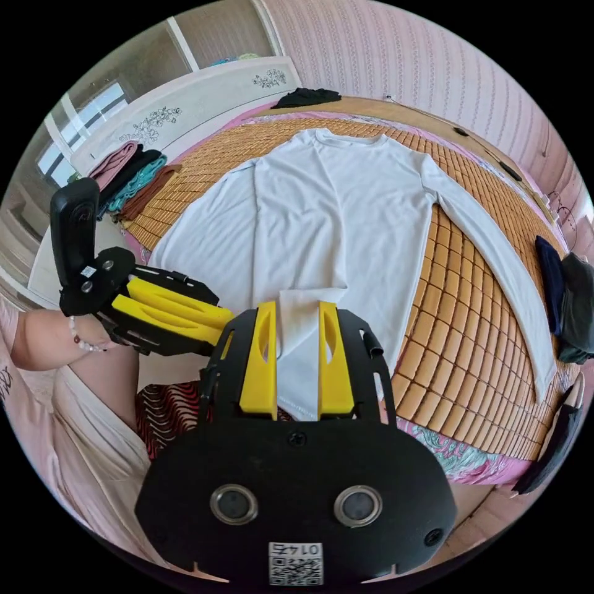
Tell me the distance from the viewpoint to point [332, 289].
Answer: 18.1 cm
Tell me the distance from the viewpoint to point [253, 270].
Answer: 21.1 cm
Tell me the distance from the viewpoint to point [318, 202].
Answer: 24.1 cm
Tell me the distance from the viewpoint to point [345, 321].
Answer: 9.7 cm
